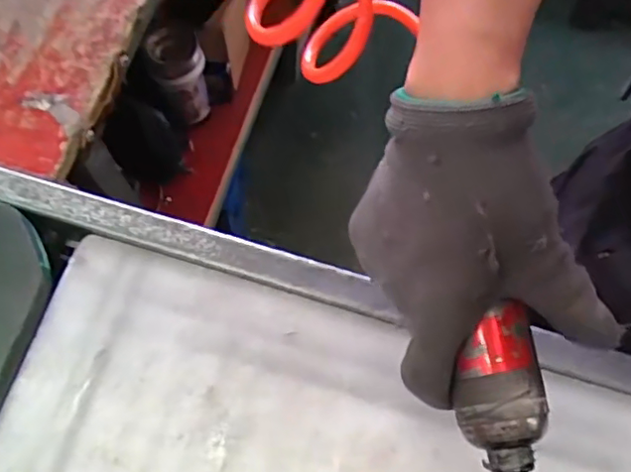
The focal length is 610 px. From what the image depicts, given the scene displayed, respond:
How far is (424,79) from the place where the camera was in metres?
0.260

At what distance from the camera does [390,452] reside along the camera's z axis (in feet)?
1.163

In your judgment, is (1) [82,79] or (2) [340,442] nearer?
(2) [340,442]

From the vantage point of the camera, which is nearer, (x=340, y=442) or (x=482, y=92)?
(x=482, y=92)

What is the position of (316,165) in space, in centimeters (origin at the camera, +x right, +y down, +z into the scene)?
(0.3, -14.7, 126.4)

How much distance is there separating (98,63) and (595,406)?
405 mm

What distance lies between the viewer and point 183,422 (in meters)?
0.355

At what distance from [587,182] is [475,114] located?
0.949 ft

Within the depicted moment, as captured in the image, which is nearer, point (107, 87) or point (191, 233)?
point (191, 233)

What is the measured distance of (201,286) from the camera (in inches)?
15.13

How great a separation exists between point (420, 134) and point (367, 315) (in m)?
0.158

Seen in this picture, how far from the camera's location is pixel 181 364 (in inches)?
14.48

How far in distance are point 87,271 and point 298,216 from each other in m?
0.877

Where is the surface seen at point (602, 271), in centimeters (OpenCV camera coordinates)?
(19.7, 2.4, 41.8)

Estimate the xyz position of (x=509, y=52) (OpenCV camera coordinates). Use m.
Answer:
(0.079, -0.075, 0.247)

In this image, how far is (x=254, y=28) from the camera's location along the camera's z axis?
0.313 metres

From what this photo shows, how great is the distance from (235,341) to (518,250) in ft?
0.624

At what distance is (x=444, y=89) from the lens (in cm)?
24.9

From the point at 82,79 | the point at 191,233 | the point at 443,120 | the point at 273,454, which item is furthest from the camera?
the point at 82,79

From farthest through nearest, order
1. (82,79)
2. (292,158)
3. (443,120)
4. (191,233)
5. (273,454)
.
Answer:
(292,158), (82,79), (191,233), (273,454), (443,120)

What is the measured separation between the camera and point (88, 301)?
1.250 ft

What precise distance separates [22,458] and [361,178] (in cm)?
102.2

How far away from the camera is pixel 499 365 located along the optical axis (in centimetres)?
26.6
